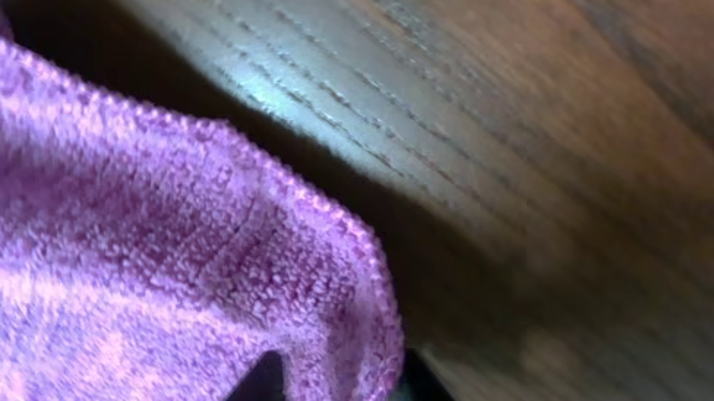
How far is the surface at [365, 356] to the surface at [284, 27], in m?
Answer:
Straight line: 0.065 m.
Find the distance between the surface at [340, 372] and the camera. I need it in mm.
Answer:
Roughly 95 mm.
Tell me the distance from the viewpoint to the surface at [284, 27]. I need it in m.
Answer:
0.091 m, roughly.
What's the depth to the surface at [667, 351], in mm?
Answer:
The depth is 86 mm.
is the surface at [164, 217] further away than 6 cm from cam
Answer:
yes
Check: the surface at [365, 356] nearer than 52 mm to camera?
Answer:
no
